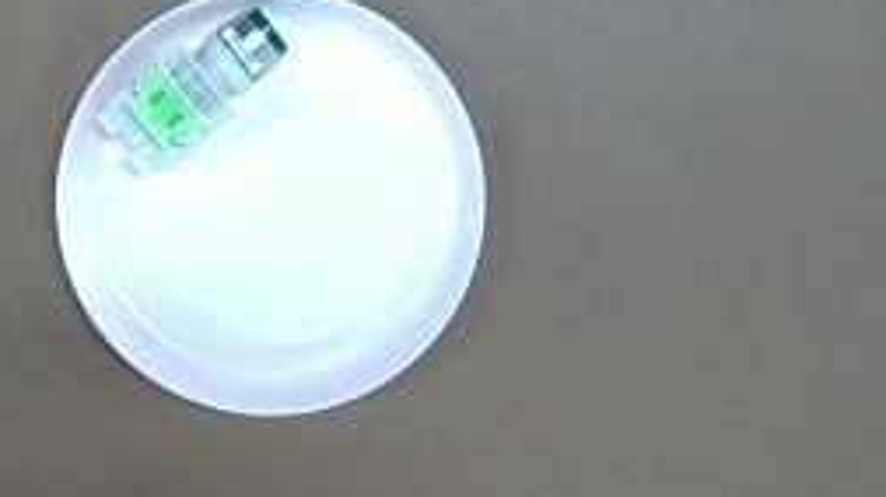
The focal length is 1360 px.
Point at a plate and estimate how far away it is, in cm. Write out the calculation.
Location: (278, 271)
Endpoints: (57, 201), (485, 201)
Apparent size = 485 - 57 = 428 px
Physical size ≈ 18.5 cm
Distance = focal length × physical size / apparent size = 1360 × 18.5 / 428 = 58.8 cm
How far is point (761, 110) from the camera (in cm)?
59.5
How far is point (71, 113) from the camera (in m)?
0.595
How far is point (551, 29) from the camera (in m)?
0.591
